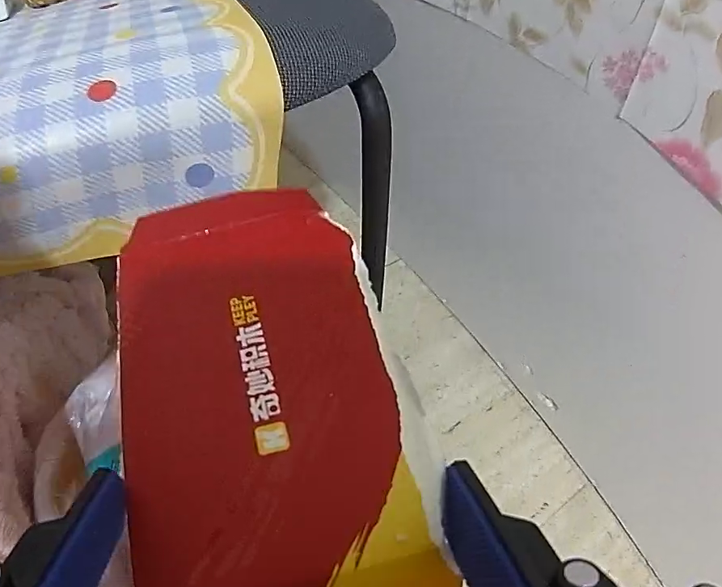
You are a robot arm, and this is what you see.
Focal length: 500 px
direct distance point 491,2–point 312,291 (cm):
48.6
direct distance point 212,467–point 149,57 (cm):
21.4
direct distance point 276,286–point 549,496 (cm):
59.2
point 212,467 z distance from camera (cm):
10.5
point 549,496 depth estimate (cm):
59.5
